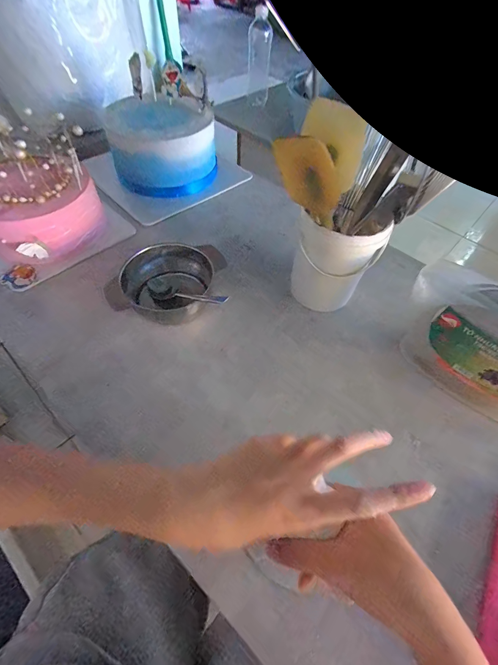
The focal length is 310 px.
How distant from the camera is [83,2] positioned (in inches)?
24.11

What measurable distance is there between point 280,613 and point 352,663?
0.064m

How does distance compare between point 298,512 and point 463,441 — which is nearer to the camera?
point 298,512

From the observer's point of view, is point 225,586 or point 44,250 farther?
point 44,250

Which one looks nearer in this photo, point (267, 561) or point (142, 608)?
point (267, 561)

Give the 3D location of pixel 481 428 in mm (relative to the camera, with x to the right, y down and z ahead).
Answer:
(276, 114, 362)

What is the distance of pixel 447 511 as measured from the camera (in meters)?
0.312

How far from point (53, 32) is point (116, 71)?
12.3 cm

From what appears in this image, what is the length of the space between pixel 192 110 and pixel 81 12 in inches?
11.58

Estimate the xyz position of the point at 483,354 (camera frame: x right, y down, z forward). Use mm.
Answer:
(253, 24, 330)

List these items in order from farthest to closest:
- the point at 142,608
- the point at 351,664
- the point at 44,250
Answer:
the point at 44,250
the point at 142,608
the point at 351,664

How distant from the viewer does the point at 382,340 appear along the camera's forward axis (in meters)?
0.423

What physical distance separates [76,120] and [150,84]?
0.262m

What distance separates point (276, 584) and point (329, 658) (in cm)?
6.4

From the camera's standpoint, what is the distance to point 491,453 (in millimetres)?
346

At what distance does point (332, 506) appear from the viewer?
0.190 meters

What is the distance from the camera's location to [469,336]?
32.7 centimetres

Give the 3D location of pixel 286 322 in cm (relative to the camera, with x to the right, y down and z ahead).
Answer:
(5.4, -1.4, 43.6)

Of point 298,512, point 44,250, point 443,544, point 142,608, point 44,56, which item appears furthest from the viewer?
point 44,56

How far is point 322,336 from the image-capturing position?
0.427 meters

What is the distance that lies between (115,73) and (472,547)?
40.78 inches

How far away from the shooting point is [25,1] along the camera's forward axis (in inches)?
23.65

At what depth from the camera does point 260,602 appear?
0.273 meters
